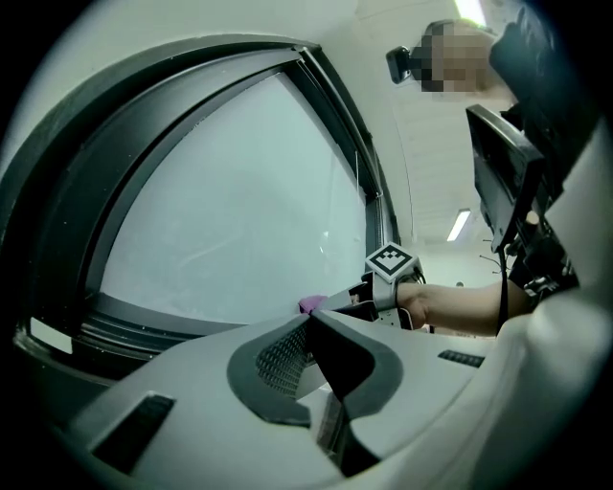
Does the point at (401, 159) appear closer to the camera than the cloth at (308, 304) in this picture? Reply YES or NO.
NO
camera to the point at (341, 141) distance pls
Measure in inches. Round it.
Estimated at 22 in.
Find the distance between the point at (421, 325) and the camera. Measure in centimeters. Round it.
That's 16 cm.
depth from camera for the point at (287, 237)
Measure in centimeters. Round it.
Maybe 29 cm.
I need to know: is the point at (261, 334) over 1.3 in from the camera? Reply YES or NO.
YES
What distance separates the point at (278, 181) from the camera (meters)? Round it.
0.28 m, roughly.
